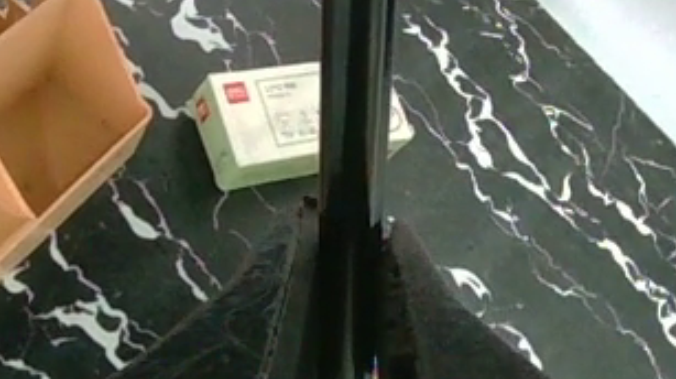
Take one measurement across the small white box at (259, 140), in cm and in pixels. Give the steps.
True size ~ 6.2 cm
Opposite edges: (251, 71), (264, 183)
Apparent size = sqrt((264 - 251)**2 + (183 - 71)**2) = 113 px
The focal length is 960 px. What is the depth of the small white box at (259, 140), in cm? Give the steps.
Distance = focal length * true size / apparent size = 960 * 6.2 / 113 = 52.7 cm
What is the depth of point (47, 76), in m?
0.49
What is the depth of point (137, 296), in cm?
47.9
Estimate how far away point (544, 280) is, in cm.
58.6
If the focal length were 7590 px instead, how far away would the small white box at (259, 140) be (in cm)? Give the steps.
Distance = focal length * true size / apparent size = 7590 * 6.2 / 113 = 416.4 cm
